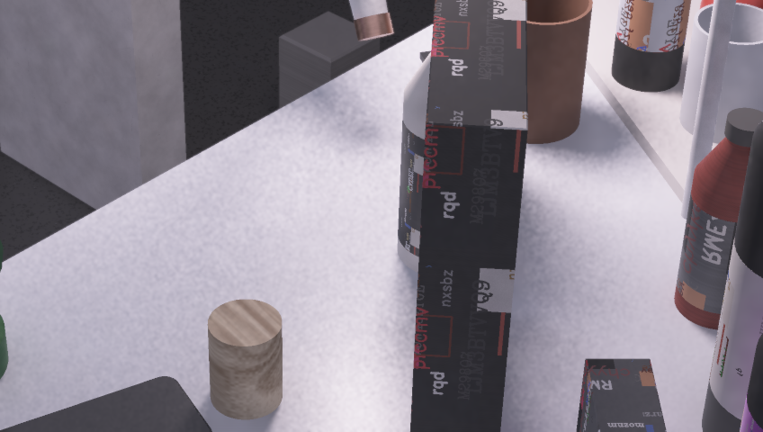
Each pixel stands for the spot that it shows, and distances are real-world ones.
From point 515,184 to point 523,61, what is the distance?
0.267ft

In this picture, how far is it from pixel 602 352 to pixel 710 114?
0.691 ft

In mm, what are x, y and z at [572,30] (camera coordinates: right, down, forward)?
(154, -150, 1440)

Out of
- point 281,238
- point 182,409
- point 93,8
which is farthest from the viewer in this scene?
point 93,8

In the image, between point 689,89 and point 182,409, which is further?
point 689,89

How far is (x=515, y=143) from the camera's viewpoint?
0.99m

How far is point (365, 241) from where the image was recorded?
1379 millimetres

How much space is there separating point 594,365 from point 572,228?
16.06 inches

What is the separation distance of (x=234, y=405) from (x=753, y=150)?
386 mm

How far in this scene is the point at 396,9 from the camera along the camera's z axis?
3198 mm

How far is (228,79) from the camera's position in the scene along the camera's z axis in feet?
9.81

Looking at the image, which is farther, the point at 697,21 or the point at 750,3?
the point at 750,3

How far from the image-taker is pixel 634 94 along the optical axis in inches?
60.66

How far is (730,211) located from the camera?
1243 mm

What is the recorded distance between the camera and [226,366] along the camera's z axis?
3.897 feet

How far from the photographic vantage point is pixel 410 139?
128.9 cm

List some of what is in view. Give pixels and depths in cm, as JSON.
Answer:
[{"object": "bottle", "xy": [713, 221], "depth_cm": 125.4}]

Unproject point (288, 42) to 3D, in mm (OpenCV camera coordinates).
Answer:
(-136, -252, 2600)
